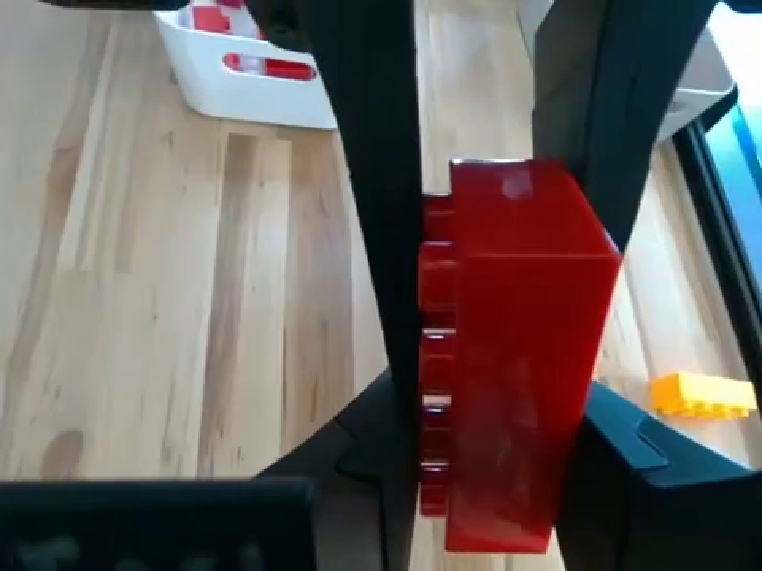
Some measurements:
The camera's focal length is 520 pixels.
the red block at [519, 259] distance from fingertips	5.2 cm
wrist image vertical delta from the gripper axis to the yellow-orange block at [689, 394]	Down: 13.9 cm
axial distance tip to the yellow-orange block at [689, 394]	21.0 cm
the yellow-orange block at [689, 394] side relative to gripper (left/right)	Right
